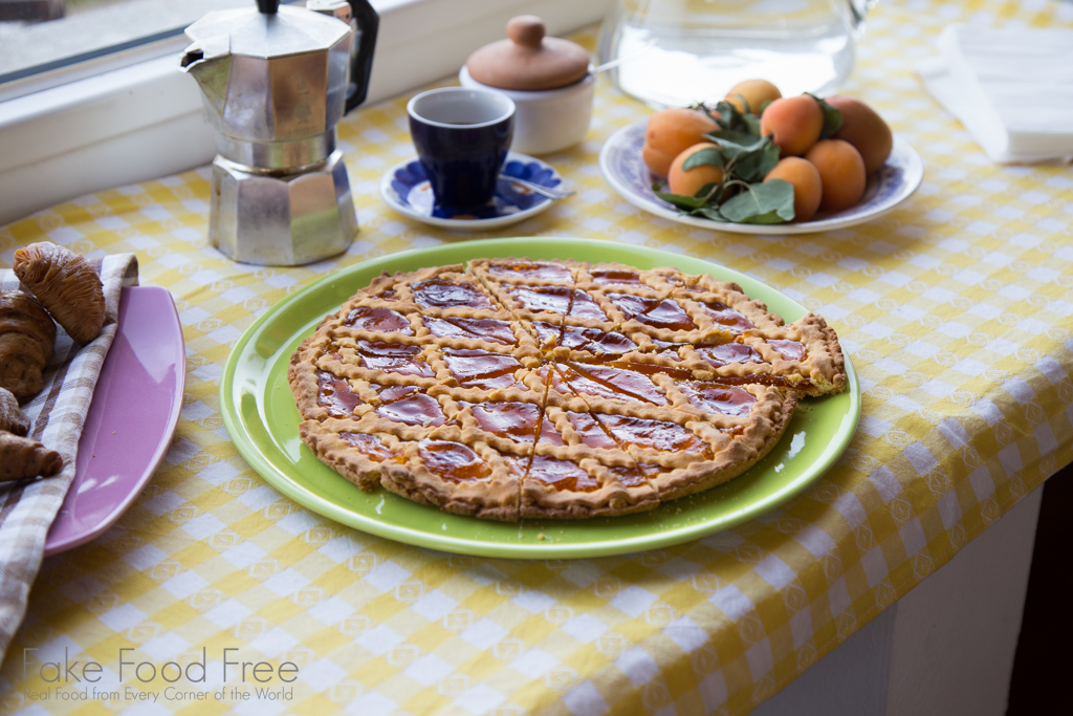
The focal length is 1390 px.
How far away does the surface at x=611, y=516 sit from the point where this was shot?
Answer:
approximately 64.2 cm
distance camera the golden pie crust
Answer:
approximately 72.0 cm
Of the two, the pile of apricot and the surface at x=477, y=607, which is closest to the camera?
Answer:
the surface at x=477, y=607
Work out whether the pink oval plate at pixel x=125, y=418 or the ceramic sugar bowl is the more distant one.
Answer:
the ceramic sugar bowl
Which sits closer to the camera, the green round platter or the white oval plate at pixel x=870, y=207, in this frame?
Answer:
the green round platter
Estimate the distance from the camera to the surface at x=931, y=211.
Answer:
approximately 90.4 cm
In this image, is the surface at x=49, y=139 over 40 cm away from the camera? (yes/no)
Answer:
yes
